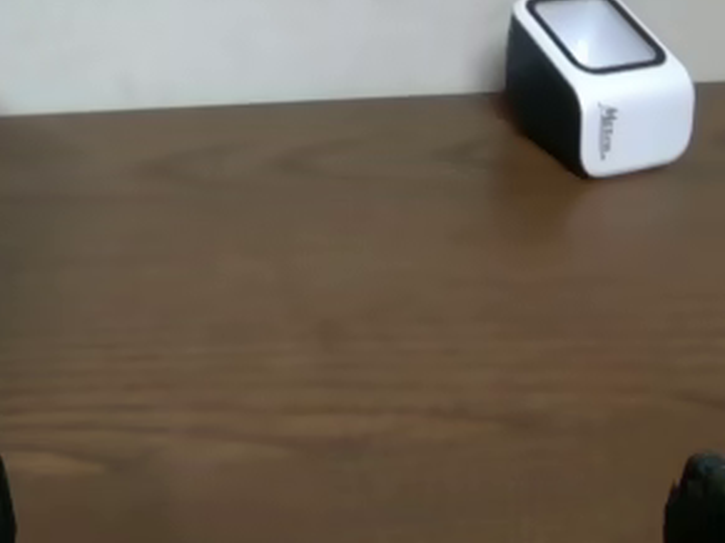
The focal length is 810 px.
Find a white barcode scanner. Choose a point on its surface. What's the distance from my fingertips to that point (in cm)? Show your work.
Where the fingertips would meet: at (326, 496), depth ≈ 9.5 cm
White barcode scanner: at (596, 83), depth ≈ 49.3 cm
Forward = object depth − fingertip depth = 49.3 − 9.5 = 39.8 cm
Right of the fingertips ≈ 16.1 cm
Down from the fingertips ≈ -11.1 cm
Total distance = √(forward² + right² + down²) = √(39.8² + 16.1² + (-11.1)²) = 44.3 cm
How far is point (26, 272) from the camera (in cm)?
42.7
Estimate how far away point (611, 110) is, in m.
0.498
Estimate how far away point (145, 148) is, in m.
0.555
